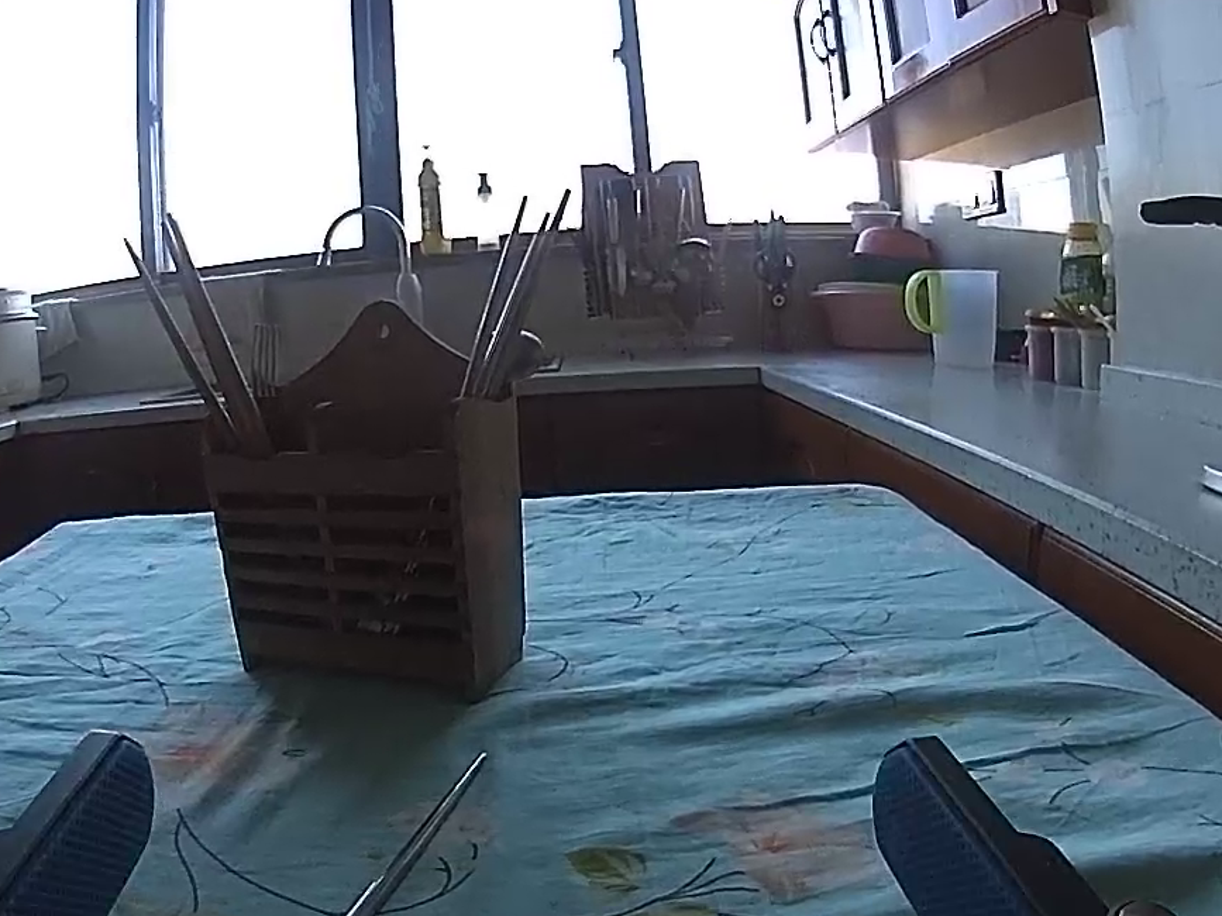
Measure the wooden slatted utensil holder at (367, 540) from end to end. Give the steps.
Real size ≈ 18.5 cm
Opposite edges: (355, 320), (370, 674)
Size in pixels = √((370 - 355)² + (674 - 320)²) = 354 px
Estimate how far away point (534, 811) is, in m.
0.297
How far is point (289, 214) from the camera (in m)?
2.156
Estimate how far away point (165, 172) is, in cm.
215.9
